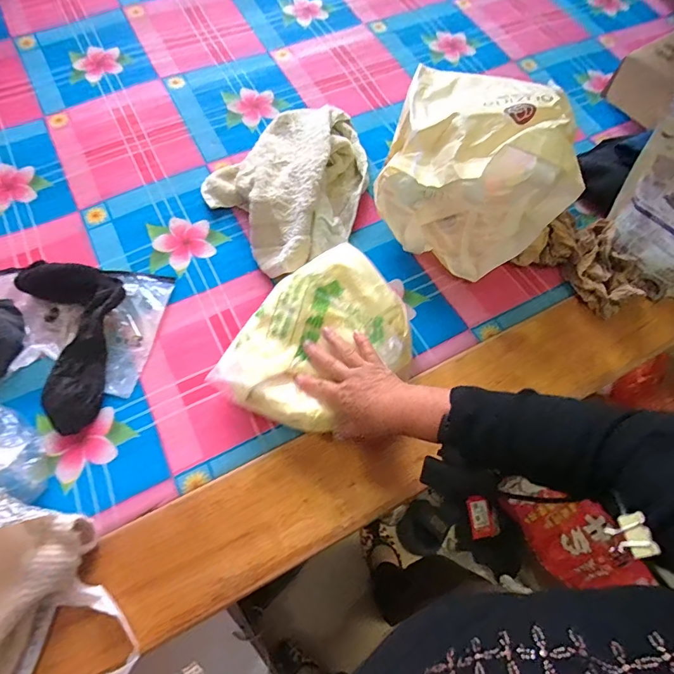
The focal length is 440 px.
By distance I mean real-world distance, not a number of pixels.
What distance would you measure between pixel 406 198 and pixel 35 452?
0.68 metres

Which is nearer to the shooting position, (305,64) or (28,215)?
(28,215)

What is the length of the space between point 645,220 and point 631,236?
1.27 inches

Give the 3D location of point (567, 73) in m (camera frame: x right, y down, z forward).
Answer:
(0.495, -0.566, 0.942)

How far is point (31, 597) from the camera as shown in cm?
44.9

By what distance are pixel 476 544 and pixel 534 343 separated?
31.81 inches

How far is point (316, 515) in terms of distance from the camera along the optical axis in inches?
20.85

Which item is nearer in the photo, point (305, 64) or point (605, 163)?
point (605, 163)

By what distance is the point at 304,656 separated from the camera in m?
1.05

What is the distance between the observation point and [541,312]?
686 millimetres

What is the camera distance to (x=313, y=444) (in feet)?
1.85

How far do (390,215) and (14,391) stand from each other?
1.978ft

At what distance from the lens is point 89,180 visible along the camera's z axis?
76.4 cm

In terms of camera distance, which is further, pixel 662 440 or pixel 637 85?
pixel 637 85

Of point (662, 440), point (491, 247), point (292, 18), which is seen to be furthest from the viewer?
point (292, 18)

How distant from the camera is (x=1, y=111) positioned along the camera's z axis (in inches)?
32.10

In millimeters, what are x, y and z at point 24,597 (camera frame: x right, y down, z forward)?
(-318, 264, 445)

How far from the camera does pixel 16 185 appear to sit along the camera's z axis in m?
0.75

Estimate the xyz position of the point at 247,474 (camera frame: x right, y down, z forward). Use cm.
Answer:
(-11.1, 17.0, 54.2)

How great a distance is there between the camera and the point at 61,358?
583mm

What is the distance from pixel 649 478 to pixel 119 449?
0.57 meters

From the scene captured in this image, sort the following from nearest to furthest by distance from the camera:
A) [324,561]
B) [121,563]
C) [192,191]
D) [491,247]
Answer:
[121,563], [491,247], [192,191], [324,561]

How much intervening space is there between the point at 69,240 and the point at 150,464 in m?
0.41
